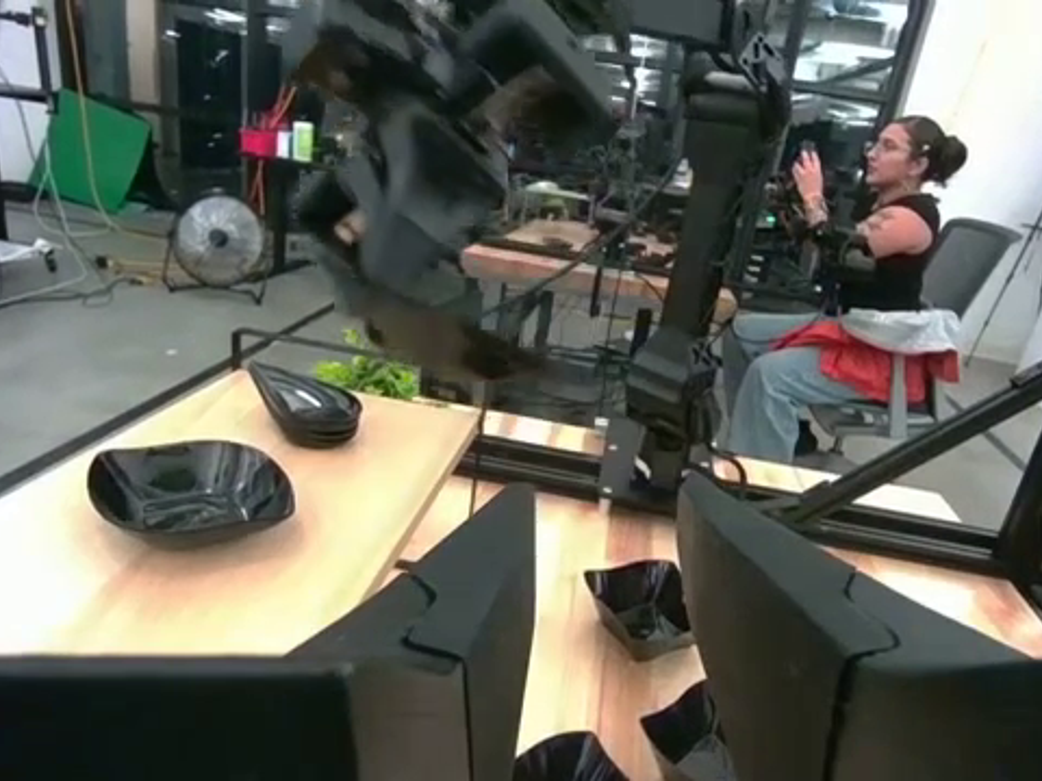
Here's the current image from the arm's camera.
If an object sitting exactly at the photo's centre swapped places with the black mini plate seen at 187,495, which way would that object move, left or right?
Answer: left
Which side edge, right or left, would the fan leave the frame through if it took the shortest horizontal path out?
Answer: left
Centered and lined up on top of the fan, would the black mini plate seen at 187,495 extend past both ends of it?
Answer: no
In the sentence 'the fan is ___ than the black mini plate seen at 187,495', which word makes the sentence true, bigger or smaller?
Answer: bigger
